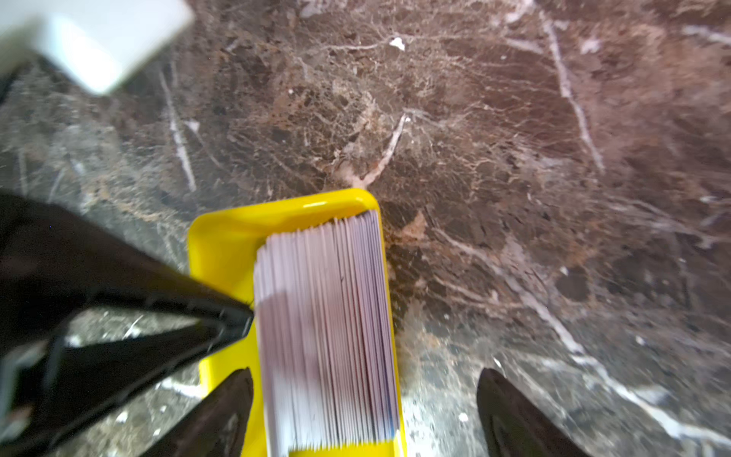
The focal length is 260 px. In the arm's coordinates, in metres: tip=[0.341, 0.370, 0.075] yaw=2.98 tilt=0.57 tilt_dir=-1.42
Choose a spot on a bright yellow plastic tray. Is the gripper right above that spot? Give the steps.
Bright yellow plastic tray: at (227, 235)
Going straight down, the gripper lands at: (364, 373)
Gap right in the image ~ -0.076 m
Gap up in the image ~ 0.055 m
Image right, in the arm's axes = (cos(yaw), sin(yaw)) = (cos(2.98), sin(2.98)) = (-0.987, 0.161)
Image up, in the arm's axes = (-sin(yaw), cos(yaw)) = (-0.161, -0.987)
Move = gap right * image right + gap up * image up = -0.076 * (-0.987, 0.161) + 0.055 * (-0.161, -0.987) = (0.066, -0.067) m
Goal = tip + move = (0.341, 0.370) + (0.066, -0.067) = (0.407, 0.303) m
Length of the move = sqrt(0.066**2 + (-0.067)**2) = 0.094 m
Lined up (within 0.02 m)? 0.094 >= 0.02, so no
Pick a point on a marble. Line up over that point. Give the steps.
Marble: at (549, 184)
Going straight down, the gripper lands at: (364, 373)
Gap right in the image ~ 0.093 m
Gap up in the image ~ 0.079 m
Image right, in the arm's axes = (cos(yaw), sin(yaw)) = (cos(2.98), sin(2.98)) = (-0.987, 0.161)
Image up, in the arm's axes = (-sin(yaw), cos(yaw)) = (-0.161, -0.987)
Move = gap right * image right + gap up * image up = 0.093 * (-0.987, 0.161) + 0.079 * (-0.161, -0.987) = (-0.105, -0.063) m
Goal = tip + move = (0.341, 0.370) + (-0.105, -0.063) = (0.236, 0.307) m
Length of the move = sqrt((-0.105)**2 + (-0.063)**2) = 0.122 m
Lined up before moving (within 0.02 m)? 0.122 >= 0.02, so no
